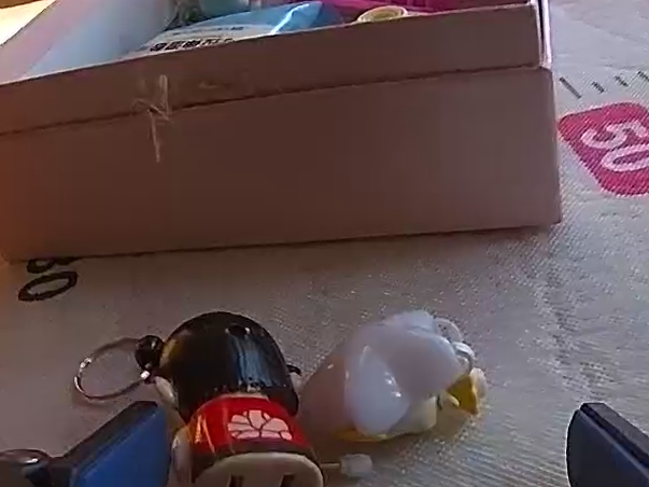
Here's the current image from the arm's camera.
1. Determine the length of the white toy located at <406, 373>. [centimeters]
3.9 centimeters
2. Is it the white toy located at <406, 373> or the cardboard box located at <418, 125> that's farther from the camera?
The cardboard box
